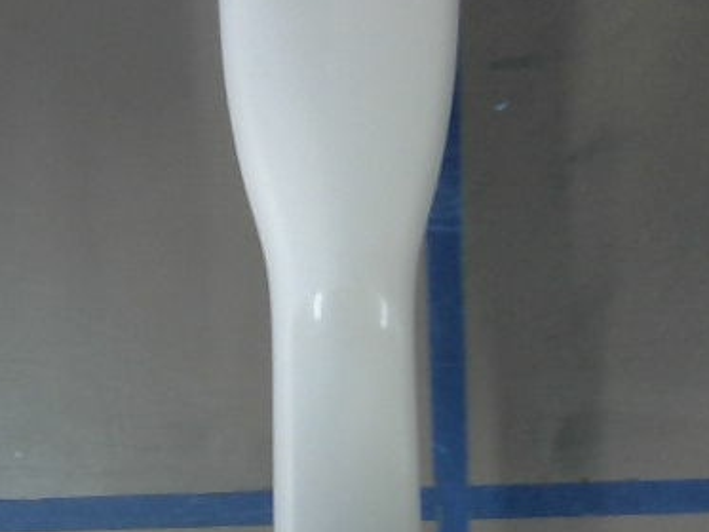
Taking depth into account, pixel [476, 299] and pixel [192, 515] are 4 in apart.
From the look of it, pixel [40, 19] is 9 in from the camera.
Of pixel [192, 515] and pixel [257, 177], the lower depth value goes to pixel [257, 177].
